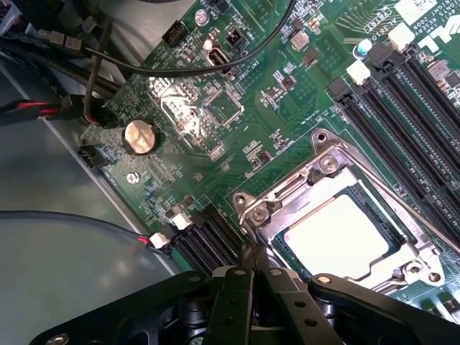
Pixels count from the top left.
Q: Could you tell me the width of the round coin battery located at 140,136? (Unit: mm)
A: 21
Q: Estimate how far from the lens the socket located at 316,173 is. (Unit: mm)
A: 145
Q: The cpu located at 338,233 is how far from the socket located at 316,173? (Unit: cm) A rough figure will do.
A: 3
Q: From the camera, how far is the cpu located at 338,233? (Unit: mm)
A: 147
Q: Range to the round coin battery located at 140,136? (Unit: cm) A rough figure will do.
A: 17
